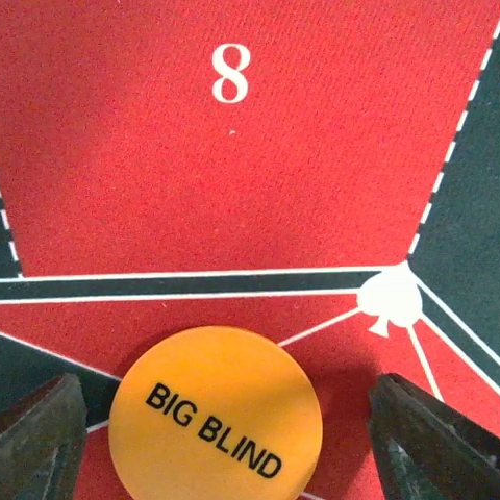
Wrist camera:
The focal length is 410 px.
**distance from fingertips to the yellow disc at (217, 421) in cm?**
Around 0.7 centimeters

